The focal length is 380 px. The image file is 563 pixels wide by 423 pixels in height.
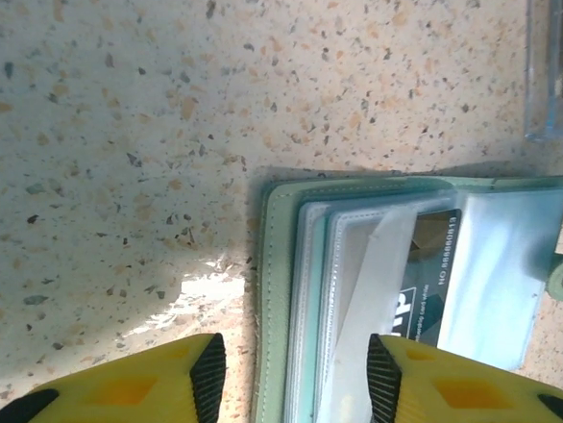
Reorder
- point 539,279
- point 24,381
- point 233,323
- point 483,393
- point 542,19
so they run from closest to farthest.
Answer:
point 483,393
point 24,381
point 233,323
point 542,19
point 539,279

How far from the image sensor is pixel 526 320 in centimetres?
18.0

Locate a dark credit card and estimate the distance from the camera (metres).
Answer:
(435,264), 0.139 metres

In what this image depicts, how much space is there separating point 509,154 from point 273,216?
122mm

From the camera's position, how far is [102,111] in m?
0.087

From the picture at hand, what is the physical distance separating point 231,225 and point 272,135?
0.029m

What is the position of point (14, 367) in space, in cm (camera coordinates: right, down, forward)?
(-6.5, 3.8, 9.2)

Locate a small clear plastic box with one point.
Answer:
[560,72]

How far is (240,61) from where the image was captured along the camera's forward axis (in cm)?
9.9

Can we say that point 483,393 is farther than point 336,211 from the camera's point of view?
No

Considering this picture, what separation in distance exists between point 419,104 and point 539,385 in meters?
0.098

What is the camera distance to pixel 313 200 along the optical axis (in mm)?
113

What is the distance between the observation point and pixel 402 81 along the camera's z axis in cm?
12.6

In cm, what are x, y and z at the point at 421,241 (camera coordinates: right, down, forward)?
(4.9, 1.1, 13.0)

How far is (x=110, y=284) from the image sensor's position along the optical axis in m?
0.098

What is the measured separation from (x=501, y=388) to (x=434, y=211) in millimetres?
76

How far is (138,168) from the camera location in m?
0.094

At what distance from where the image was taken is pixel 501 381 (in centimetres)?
6.4

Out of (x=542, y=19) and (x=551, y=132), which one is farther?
(x=551, y=132)
